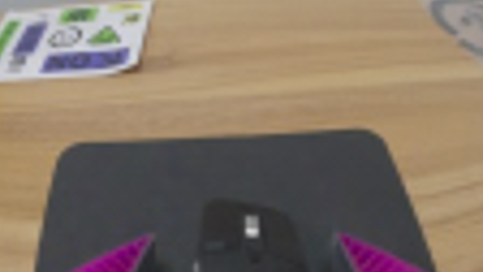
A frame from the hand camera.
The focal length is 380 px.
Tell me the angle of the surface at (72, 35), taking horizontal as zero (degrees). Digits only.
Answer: 1
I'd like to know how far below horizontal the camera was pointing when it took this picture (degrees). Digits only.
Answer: 49
